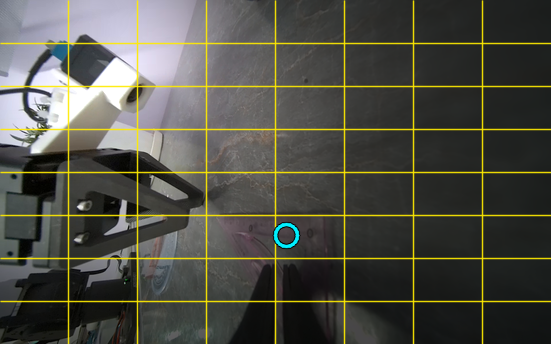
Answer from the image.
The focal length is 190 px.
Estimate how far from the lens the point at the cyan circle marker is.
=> Roughly 0.111 meters from the viewpoint.
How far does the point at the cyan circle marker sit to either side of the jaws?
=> Should be 0.005 meters right.
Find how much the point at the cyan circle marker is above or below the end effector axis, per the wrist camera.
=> 0.005 meters up relative to the gripper axis.
